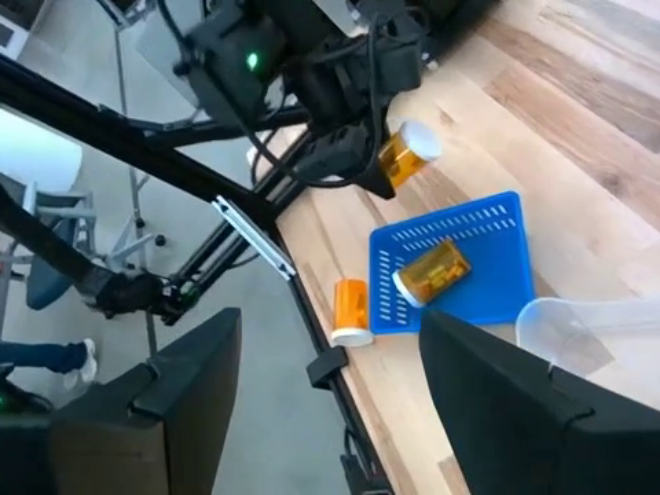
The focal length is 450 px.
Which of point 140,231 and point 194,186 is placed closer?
point 194,186

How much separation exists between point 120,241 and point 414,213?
2.712m

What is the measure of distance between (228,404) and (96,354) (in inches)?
120.42

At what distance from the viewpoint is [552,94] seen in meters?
0.470

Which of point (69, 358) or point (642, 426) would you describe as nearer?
point (642, 426)

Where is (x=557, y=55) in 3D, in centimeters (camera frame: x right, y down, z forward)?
(23.3, -19.7, 48.0)

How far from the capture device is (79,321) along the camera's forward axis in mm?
3046

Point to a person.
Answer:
(30, 355)

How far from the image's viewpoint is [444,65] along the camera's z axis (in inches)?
22.46

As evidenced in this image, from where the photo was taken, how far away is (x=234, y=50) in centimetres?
30.5

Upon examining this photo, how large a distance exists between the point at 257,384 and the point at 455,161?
4.672ft

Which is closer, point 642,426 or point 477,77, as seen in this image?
point 642,426

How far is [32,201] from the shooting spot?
201.9cm

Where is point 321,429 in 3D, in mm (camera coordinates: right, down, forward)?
(-32, 599, 1466)

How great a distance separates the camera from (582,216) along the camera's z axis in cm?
41.4

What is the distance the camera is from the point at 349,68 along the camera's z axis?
36.6cm

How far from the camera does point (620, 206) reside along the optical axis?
1.306ft

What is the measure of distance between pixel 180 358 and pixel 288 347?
164.6cm
